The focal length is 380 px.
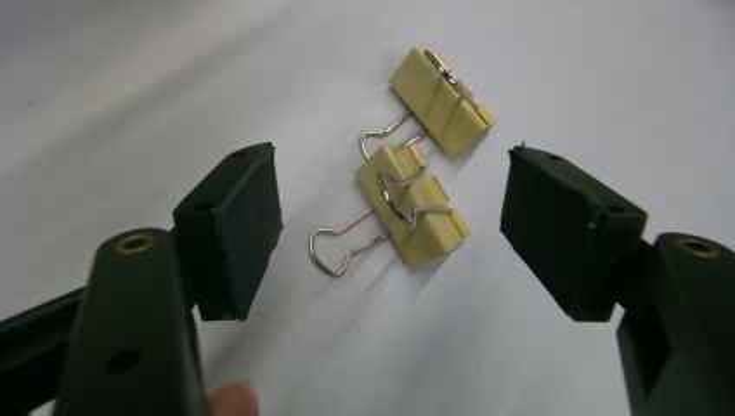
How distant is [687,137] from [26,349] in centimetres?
26.9

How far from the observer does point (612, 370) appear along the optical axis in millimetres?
147

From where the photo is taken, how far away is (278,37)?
0.154 meters

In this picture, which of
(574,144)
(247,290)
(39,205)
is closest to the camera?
(247,290)

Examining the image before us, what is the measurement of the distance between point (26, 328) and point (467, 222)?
0.431ft

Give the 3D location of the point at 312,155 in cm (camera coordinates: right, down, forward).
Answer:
(-2.1, -2.0, 14.3)

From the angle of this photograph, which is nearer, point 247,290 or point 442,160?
point 247,290

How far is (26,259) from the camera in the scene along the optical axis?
0.111 metres

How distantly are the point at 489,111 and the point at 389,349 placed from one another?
0.363 ft

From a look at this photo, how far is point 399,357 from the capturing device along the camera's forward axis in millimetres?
129

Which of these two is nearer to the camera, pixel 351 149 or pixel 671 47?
pixel 351 149

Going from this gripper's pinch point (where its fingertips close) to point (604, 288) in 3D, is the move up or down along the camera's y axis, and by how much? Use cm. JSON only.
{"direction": "down", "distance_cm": 2.2}

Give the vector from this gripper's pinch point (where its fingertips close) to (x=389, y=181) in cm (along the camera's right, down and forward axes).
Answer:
(0.3, -0.5, 2.2)

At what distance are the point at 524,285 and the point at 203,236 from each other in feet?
0.400

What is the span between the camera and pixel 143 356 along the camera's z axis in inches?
2.01

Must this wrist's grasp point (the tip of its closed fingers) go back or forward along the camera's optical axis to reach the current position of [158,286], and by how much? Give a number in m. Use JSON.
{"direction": "back", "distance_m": 0.044}

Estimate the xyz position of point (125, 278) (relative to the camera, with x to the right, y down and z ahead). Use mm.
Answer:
(-42, 12, 65)

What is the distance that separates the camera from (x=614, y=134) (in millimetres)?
184

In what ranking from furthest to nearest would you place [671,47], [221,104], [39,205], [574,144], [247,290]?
[671,47], [574,144], [221,104], [39,205], [247,290]

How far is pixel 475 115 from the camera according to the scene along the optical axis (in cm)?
14.1

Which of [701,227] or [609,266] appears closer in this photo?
[609,266]

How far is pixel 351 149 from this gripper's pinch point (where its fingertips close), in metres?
0.045

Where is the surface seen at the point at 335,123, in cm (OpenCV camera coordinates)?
(-1.3, -3.3, 14.9)

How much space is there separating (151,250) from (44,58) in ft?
0.358

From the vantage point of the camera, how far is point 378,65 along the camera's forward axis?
0.530 ft

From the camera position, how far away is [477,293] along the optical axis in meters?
0.142

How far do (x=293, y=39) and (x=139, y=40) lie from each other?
0.189ft
